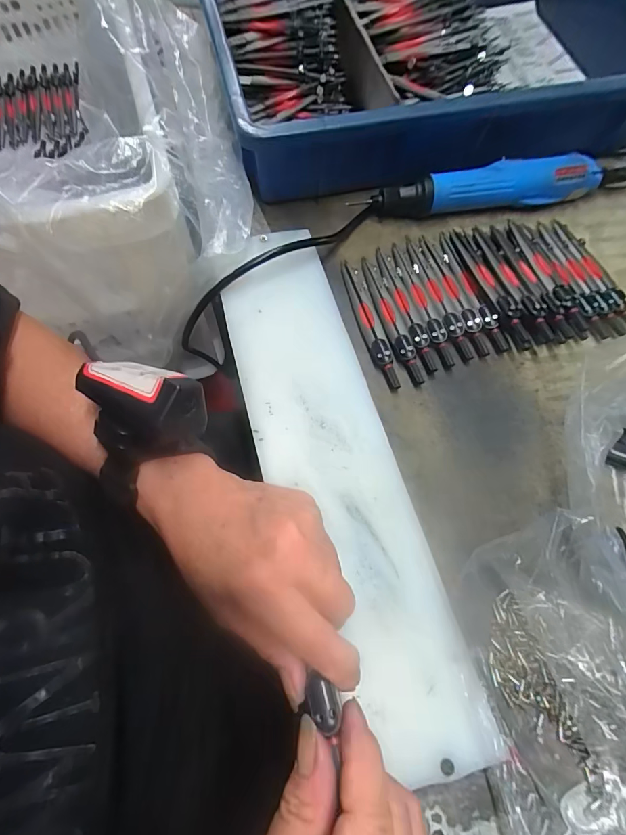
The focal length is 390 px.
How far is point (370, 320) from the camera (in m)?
0.32
